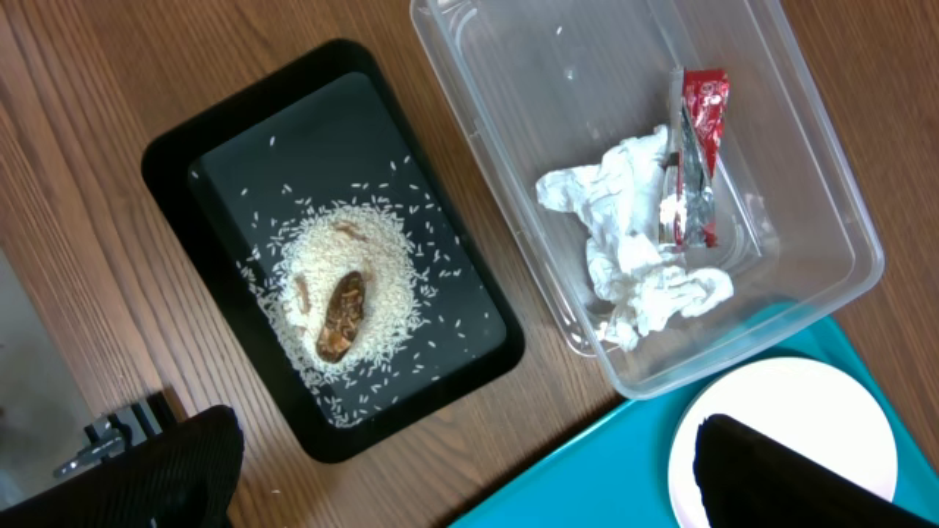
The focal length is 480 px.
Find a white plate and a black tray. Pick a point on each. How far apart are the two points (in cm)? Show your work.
White plate: at (790, 396), depth ≈ 39.3 cm
Black tray: at (320, 107), depth ≈ 36.8 cm
Gap across the image ≈ 44.7 cm
Depth gap = 39.3 − 36.8 = 2.5 cm
Straight-line distance = √(gap across the image² + depth gap²) = √(44.7² + 2.5²) = 44.8 cm
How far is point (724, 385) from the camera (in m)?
0.385
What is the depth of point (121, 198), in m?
0.369
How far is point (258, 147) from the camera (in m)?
0.368
